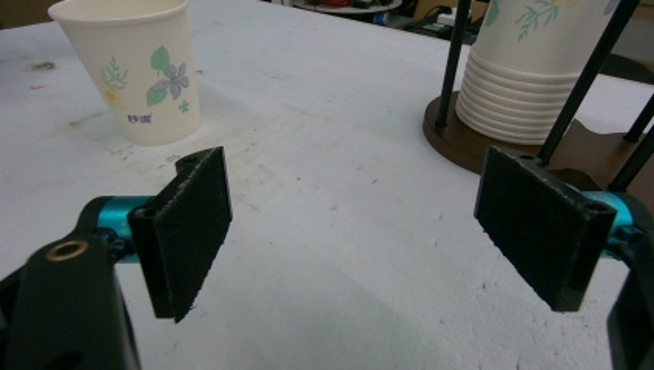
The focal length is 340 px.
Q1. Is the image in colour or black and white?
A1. in colour

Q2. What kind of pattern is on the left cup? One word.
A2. floral

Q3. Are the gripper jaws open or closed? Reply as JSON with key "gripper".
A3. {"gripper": "open"}

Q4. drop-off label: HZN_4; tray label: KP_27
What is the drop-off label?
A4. HZN_4

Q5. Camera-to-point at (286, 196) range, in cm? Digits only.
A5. 18.7

